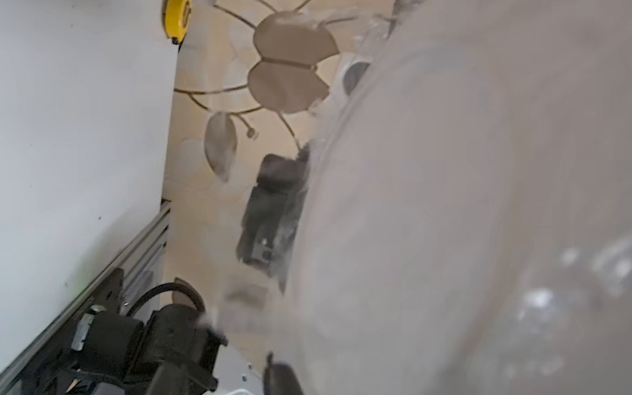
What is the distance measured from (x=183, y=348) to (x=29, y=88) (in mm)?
281

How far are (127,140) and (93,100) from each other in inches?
4.41

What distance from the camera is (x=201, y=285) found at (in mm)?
816

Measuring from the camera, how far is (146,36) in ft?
1.640

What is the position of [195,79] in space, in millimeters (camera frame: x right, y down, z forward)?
(-201, -183, 708)

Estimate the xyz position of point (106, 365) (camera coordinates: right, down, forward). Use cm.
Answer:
(-21.4, 15.9, 45.0)

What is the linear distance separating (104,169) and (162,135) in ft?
0.611

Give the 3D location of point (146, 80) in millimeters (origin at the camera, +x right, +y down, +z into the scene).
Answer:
(-214, -138, 529)

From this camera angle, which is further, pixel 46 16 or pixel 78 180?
pixel 78 180

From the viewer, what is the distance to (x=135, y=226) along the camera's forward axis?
59.9 centimetres

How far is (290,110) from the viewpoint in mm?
729

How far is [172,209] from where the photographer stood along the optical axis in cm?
77.0

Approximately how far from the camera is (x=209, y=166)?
0.750 meters

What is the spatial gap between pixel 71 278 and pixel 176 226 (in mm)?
346

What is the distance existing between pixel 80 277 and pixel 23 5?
28.4cm

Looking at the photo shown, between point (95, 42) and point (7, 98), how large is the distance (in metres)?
0.127

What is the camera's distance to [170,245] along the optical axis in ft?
2.596

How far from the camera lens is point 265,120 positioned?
2.404 ft

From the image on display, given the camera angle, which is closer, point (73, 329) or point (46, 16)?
point (46, 16)

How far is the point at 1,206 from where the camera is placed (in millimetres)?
293
